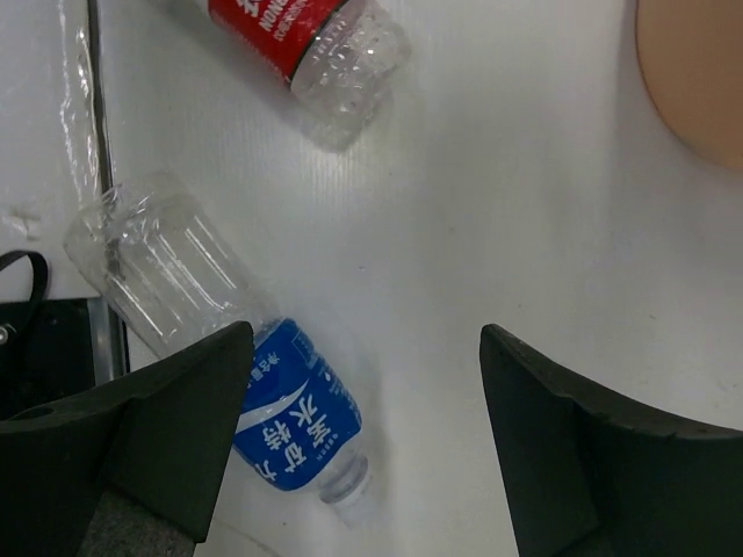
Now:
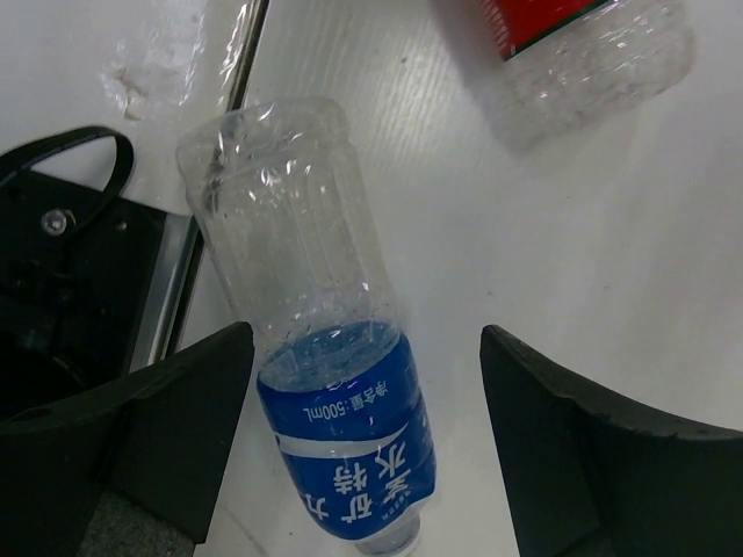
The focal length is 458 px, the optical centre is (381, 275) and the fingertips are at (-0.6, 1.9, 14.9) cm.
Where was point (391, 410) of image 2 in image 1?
[291, 373]
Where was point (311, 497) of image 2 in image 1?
[259, 464]
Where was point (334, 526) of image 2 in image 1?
[284, 480]
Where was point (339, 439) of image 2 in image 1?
[254, 407]
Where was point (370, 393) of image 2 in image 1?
[265, 364]
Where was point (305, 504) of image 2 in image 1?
[259, 472]
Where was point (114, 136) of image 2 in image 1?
[27, 254]
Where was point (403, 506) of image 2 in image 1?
[335, 447]
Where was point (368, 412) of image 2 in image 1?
[271, 379]
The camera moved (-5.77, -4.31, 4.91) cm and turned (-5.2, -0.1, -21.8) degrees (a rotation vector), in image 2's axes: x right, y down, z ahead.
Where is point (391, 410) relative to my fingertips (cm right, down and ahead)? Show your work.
Match in image 1: (291, 373)
Lens distortion: small
Corrected for the turn = (291, 373) rotated by (5.2, 0.1, 21.8) degrees = (271, 292)
Parallax in x = 271 − 391 = -120 px
Pixels from centre = 271 − 381 = -110 px
Depth = (focal length × move right − pixels from centre × move ahead) / parallax = (458 × (-5.77) − (-110) × 4.91) / (-120) = (-2642.66 − (-540.1)) / (-120) = -2102.56 / (-120) = 17.5 cm
Right of the camera = (x − centre x) × depth / focal length = (391 − 381) × 17.5 / 458 = 0.4 cm
Down from the camera = (y − centre y) × depth / focal length = (410 − 275) × 17.5 / 458 = 5.2 cm
Offset = (right, down, depth) − fingertips = (0.4, 5.2, 17.5) − (-0.6, 1.9, 14.9) = (1.0, 3.3, 2.6) cm
Is that point where the fingertips would close? no
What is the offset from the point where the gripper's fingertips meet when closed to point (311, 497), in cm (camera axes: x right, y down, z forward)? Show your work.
Match in image 1: (259, 464)
Lens distortion: small
Corrected for the turn = (259, 464) rotated by (5.2, 0.1, 21.8) degrees = (211, 362)
Parallax in y = 362 − 497 = -135 px
Pixels from centre = 362 − 275 = 87 px
Depth = (focal length × move down − pixels from centre × move ahead) / parallax = (458 × (-4.31) − 87 × 4.91) / (-135) = (-1973.98 − 427.17) / (-135) = -2401.15 / (-135) = 17.8 cm
Right of the camera = (x − centre x) × depth / focal length = (311 − 381) × 17.8 / 458 = -2.7 cm
Down from the camera = (y − centre y) × depth / focal length = (497 − 275) × 17.8 / 458 = 8.6 cm
Offset = (right, down, depth) − fingertips = (-2.7, 8.6, 17.8) − (-0.6, 1.9, 14.9) = (-2.1, 6.7, 2.9) cm
Is that point where the fingertips would close? no
